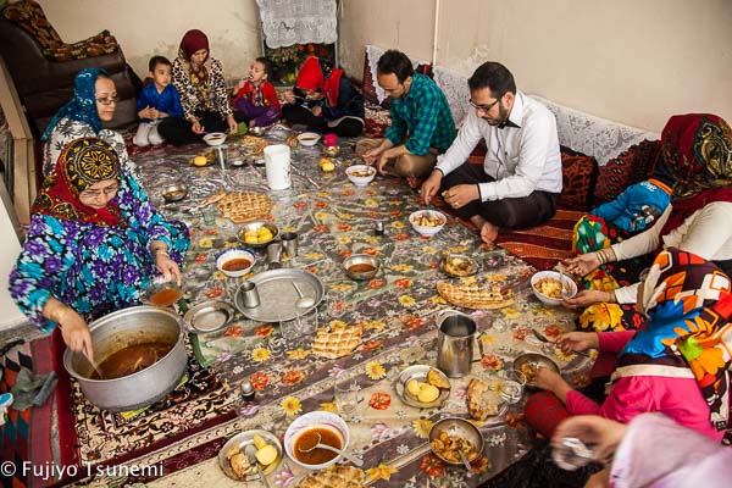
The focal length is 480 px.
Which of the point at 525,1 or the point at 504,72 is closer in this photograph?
the point at 504,72

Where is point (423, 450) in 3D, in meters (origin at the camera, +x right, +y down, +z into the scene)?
(0.20, 0.71, 1.65)

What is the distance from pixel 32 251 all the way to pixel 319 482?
4.77ft

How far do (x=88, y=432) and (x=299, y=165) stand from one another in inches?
109

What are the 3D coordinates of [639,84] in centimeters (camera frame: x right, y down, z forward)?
(183, -107, 319)

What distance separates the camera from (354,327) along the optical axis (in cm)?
225

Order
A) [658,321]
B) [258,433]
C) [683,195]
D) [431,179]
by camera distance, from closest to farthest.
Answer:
1. [658,321]
2. [258,433]
3. [683,195]
4. [431,179]

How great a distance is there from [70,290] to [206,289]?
2.04 feet

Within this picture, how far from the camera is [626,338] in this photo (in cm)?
187

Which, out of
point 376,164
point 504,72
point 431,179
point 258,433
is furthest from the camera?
point 376,164

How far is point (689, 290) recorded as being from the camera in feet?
4.12

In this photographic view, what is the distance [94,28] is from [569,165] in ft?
19.5

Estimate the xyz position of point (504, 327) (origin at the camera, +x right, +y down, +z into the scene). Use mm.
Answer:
(645, 389, 2223)

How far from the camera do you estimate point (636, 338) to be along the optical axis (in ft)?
4.54

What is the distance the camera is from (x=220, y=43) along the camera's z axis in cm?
693

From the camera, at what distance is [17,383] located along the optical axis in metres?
2.01

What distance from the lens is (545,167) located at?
3164 mm

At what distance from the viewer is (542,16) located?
12.3 ft

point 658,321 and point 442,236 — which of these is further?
point 442,236

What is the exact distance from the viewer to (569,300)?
226 centimetres

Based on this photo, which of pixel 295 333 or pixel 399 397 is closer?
pixel 399 397

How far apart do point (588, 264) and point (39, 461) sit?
253cm

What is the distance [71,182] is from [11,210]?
0.88 metres
